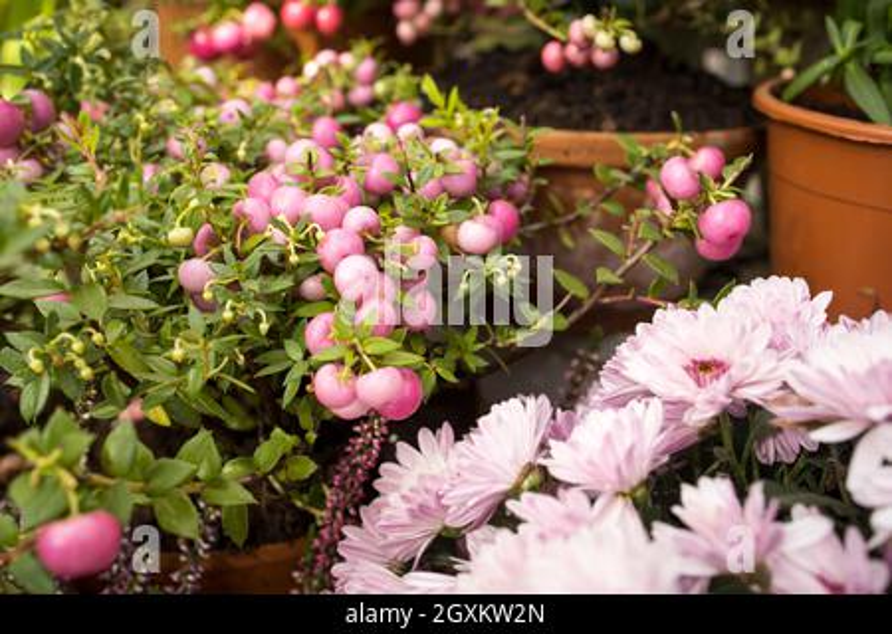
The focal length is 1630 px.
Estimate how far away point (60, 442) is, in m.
0.428
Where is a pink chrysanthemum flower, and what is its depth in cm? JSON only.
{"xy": [573, 561], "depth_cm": 41.6}
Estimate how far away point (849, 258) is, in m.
0.636
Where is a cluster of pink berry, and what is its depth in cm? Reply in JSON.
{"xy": [355, 240], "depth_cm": 52.8}
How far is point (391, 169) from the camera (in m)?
0.580
